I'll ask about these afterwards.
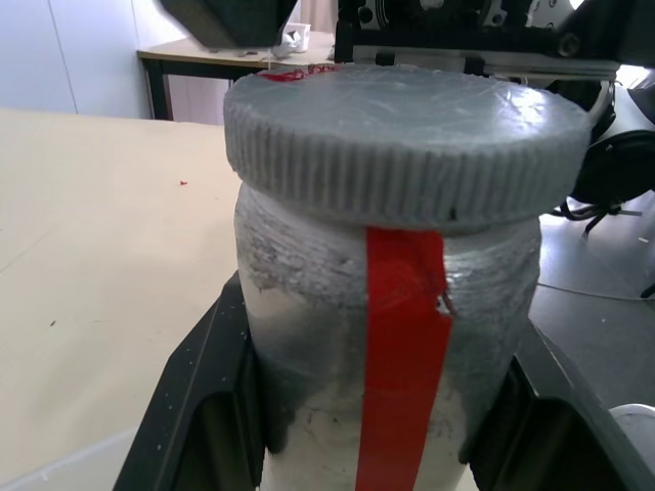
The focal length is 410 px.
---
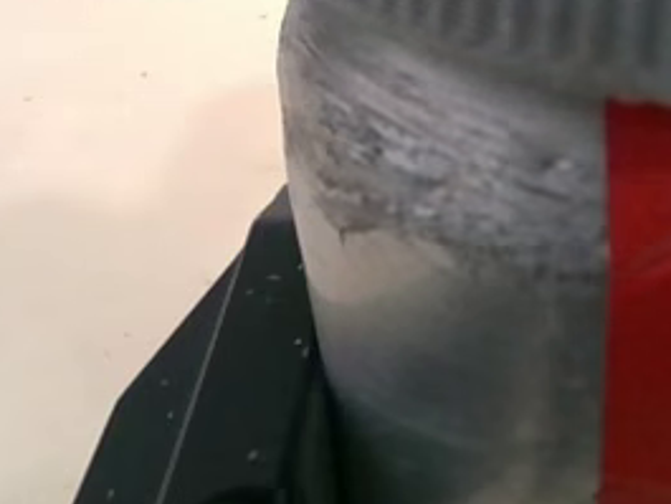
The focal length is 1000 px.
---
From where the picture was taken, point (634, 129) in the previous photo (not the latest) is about 26.4 centimetres away.
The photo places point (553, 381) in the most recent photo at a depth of 5.5 centimetres.
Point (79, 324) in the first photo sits 26.6 centimetres from the camera.
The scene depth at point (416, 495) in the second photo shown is 6.4 centimetres.
